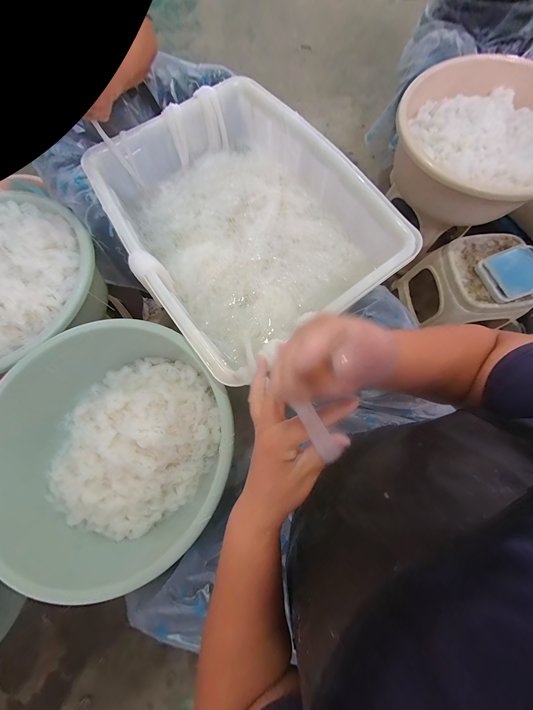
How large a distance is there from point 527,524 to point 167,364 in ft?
1.952

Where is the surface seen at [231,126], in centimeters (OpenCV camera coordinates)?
(-10.0, -64.8, 68.6)

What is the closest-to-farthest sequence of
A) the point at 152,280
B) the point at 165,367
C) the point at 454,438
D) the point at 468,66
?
the point at 454,438 < the point at 152,280 < the point at 165,367 < the point at 468,66

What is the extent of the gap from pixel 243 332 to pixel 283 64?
1.525 metres

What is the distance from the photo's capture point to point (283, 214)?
2.123 ft

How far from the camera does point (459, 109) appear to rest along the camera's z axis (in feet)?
2.082

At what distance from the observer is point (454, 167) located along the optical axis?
583mm

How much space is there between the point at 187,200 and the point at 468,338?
72.6cm

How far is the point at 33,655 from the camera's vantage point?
2.209 ft

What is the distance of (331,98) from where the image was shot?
44.50 inches

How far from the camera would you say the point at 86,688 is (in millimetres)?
676

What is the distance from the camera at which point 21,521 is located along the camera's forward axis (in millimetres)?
456

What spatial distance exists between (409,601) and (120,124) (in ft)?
3.208

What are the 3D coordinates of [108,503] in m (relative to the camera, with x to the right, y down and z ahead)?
(-0.315, 0.296, 0.482)

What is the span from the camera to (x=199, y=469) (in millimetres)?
537

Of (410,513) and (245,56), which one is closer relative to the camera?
(410,513)

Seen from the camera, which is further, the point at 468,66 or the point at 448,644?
the point at 468,66

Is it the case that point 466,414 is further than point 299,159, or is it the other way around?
point 299,159

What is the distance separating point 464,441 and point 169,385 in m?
0.512

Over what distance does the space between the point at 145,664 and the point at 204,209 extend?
1.287 meters

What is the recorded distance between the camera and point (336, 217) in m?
0.625

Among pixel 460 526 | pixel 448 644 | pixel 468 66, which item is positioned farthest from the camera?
pixel 468 66

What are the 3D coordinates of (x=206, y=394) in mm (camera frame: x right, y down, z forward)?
(-136, 90, 549)
